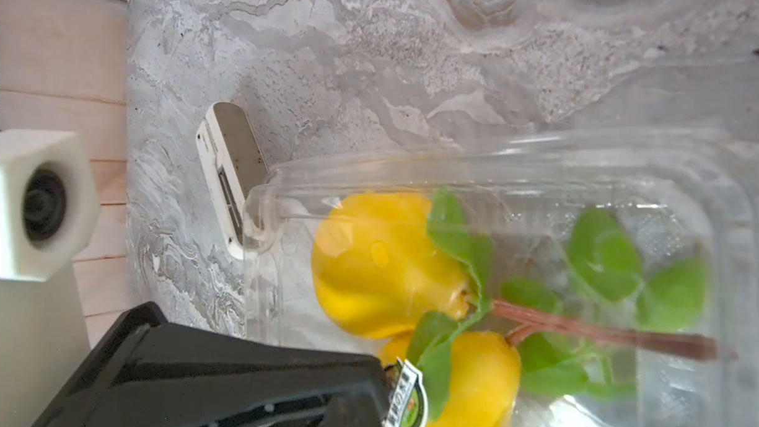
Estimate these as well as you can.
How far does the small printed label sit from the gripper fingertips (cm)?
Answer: 2.6
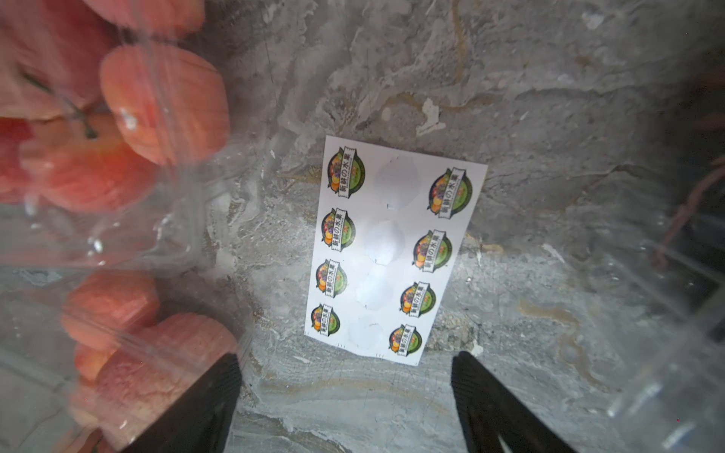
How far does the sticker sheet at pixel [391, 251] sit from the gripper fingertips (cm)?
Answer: 5.9
